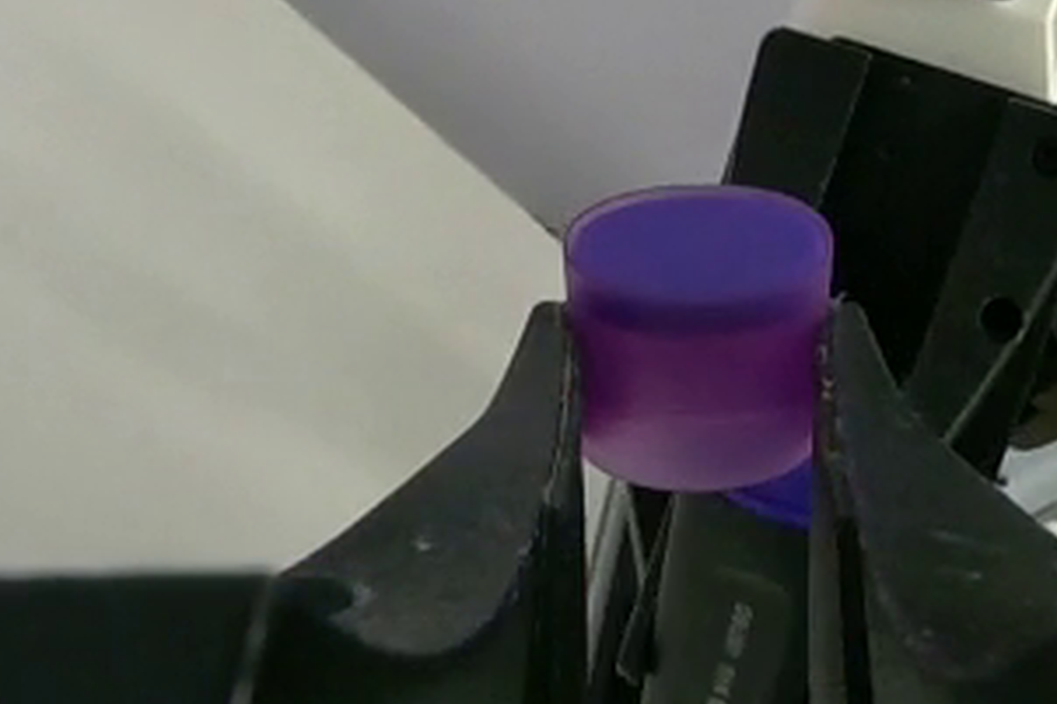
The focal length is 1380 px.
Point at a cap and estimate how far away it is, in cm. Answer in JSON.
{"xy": [701, 334], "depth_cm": 12.5}
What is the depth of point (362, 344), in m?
0.625
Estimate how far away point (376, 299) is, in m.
0.652
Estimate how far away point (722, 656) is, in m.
0.200
